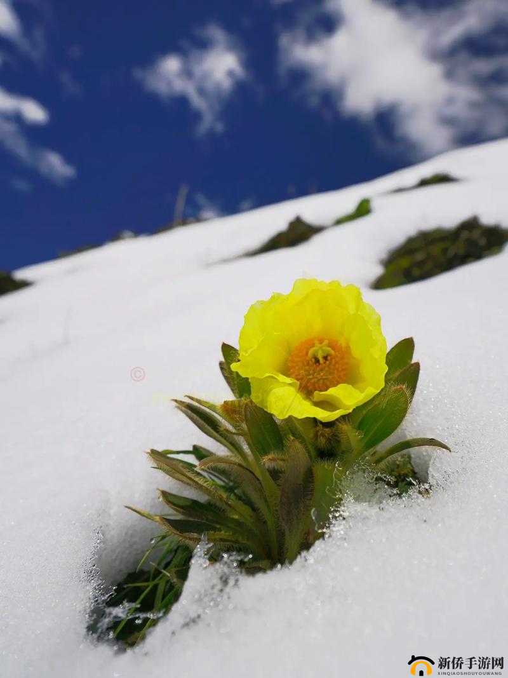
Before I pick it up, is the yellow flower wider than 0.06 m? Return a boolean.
True
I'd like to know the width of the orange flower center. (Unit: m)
About 0.036 m.
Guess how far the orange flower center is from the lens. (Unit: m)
The camera is 0.300 m from the orange flower center.
